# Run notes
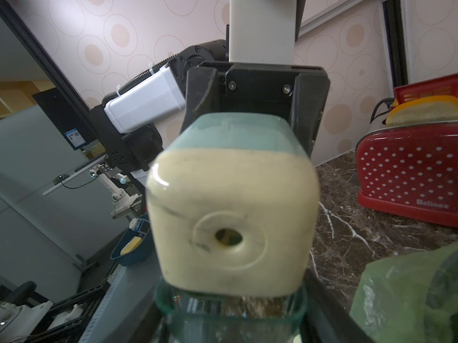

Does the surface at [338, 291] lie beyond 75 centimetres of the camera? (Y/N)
N
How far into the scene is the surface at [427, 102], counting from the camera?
Roughly 30.3 centimetres from the viewpoint.
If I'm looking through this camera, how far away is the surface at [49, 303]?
About 80.6 centimetres from the camera.
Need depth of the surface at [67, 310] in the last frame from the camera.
It's about 76.1 centimetres away.
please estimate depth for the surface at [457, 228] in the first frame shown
The camera is 34.2 centimetres from the surface at [457, 228] in the first frame shown.
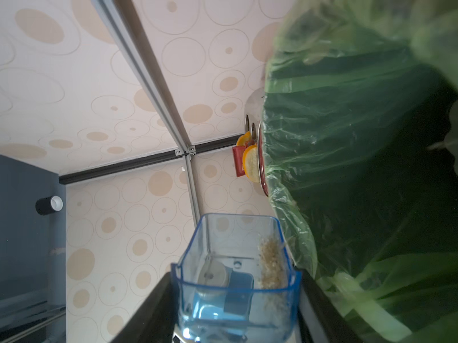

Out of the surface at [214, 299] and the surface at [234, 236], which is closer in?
The surface at [214, 299].
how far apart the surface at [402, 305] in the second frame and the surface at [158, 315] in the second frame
About 15.9 centimetres, straight-line.
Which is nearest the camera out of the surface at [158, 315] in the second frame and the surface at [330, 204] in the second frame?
The surface at [158, 315] in the second frame, by the look of it.
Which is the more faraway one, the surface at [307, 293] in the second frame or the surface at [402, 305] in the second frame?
The surface at [402, 305] in the second frame is farther.
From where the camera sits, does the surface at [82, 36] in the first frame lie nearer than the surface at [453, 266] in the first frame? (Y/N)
N
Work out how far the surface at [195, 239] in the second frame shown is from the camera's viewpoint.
11.1 centimetres from the camera.
